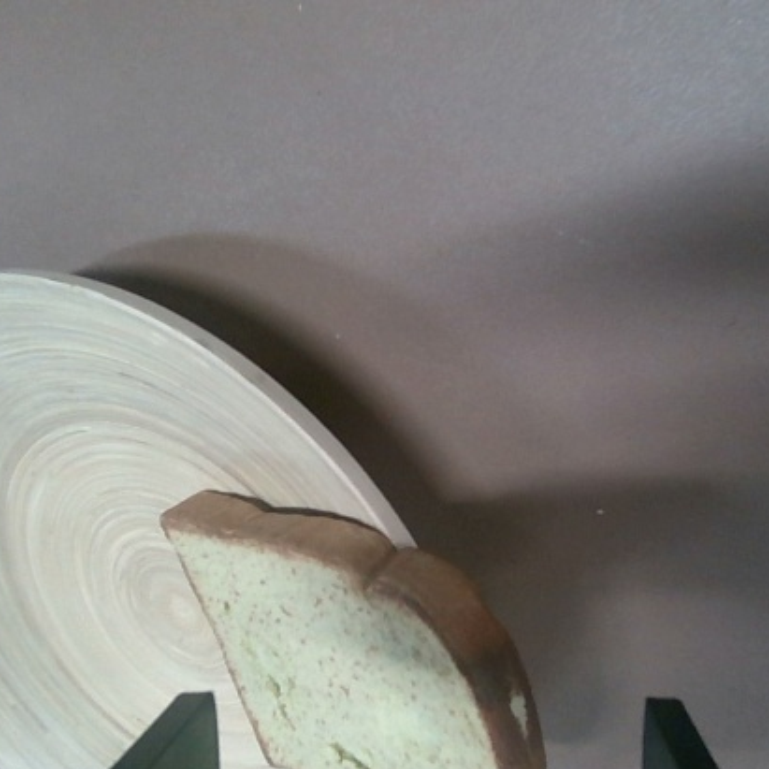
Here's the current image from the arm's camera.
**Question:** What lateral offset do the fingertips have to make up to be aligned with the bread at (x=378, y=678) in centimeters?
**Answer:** 2.1 centimetres to the left

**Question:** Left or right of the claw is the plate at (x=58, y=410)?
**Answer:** left

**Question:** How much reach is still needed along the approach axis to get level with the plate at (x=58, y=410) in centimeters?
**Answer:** approx. 11.8 centimetres

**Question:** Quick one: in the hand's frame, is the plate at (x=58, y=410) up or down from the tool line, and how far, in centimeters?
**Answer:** 6.2 centimetres up

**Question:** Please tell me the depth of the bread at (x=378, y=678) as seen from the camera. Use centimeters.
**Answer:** approx. 21.8 centimetres

